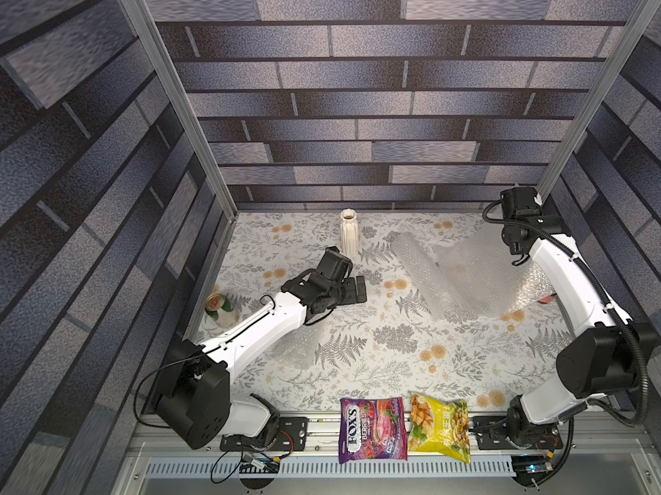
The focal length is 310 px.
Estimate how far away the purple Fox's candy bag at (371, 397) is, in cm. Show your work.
Physical size ≈ 15.8 cm
Edges: (340, 397), (402, 397)
Size in the image = 402 − 340 = 62 px
Distance from the camera = focal length × physical size ÷ size in the image = 310 × 15.8 ÷ 62 = 79.0 cm
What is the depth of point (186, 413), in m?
0.429
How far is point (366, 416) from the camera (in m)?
0.754
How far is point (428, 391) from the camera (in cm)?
82.2
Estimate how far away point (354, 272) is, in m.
1.053
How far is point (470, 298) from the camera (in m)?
0.909
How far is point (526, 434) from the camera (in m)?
0.693
